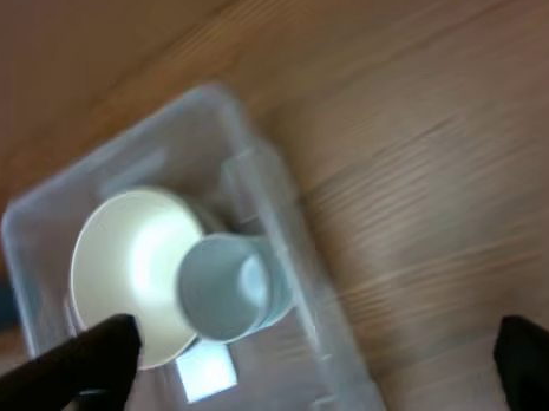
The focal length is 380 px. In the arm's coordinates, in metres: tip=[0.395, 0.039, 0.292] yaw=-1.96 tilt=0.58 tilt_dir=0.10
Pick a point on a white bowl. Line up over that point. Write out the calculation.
White bowl: at (143, 229)
Spot straight below the gripper: (403, 255)
Offset right in the image ≈ -0.283 m
Offset up in the image ≈ 0.024 m
Image right, in the arm's axes = (cos(yaw), sin(yaw)) = (cos(-1.96), sin(-1.96)) = (-0.379, -0.925)
Image up, in the arm's axes = (-sin(yaw), cos(yaw)) = (0.925, -0.379)
Move = offset right × image right + offset up × image up = -0.283 × (-0.379, -0.925) + 0.024 × (0.925, -0.379) = (0.129, 0.253) m
Target = tip + move = (0.395, 0.039) + (0.129, 0.253) = (0.524, 0.292) m
Length of the move = √(0.129² + 0.253²) = 0.284 m
Already lined up (within 0.02 m)? 0.284 ≥ 0.02, so no
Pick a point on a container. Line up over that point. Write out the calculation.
Container: at (193, 151)
Spot straight below the gripper: (403, 255)
Offset right in the image ≈ -0.209 m
Offset up in the image ≈ 0.106 m
Image right, in the arm's axes = (cos(yaw), sin(yaw)) = (cos(-1.96), sin(-1.96)) = (-0.379, -0.925)
Image up, in the arm's axes = (-sin(yaw), cos(yaw)) = (0.925, -0.379)
Move = offset right × image right + offset up × image up = -0.209 × (-0.379, -0.925) + 0.106 × (0.925, -0.379) = (0.177, 0.153) m
Target = tip + move = (0.395, 0.039) + (0.177, 0.153) = (0.572, 0.192) m
Length of the move = √(0.177² + 0.153²) = 0.234 m
Already lined up (within 0.02 m)? 0.234 ≥ 0.02, so no
